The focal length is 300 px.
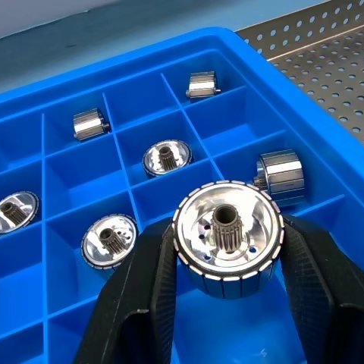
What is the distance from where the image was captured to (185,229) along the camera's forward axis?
0.102m

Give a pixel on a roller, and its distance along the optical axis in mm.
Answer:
[228,238], 93 mm

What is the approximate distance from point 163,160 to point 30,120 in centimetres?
11.2

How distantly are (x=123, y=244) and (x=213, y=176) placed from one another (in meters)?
0.064

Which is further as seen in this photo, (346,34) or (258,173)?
(346,34)

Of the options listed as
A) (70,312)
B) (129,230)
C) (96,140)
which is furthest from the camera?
(96,140)

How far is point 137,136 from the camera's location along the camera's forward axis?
0.208m

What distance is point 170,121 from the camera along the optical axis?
0.209 meters

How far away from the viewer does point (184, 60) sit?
235mm

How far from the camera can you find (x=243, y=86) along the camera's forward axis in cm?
21.0

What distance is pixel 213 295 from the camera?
3.90 inches

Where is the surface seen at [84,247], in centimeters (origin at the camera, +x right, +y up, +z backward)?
(-5.2, -3.6, -16.4)

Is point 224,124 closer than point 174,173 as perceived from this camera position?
No

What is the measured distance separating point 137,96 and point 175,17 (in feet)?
0.741

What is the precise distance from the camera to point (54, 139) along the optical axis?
0.742 feet

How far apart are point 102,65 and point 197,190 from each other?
0.164 m

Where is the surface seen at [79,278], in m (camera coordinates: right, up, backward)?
(-0.059, -0.056, -0.176)

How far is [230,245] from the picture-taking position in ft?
0.309
